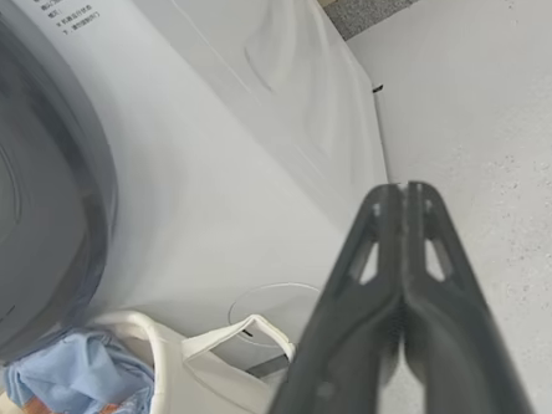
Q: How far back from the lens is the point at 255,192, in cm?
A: 54.4 centimeters.
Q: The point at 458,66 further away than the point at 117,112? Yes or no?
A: Yes.
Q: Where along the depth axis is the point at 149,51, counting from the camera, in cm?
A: 45.0 centimeters.
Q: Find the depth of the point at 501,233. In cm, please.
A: 66.3 centimeters.
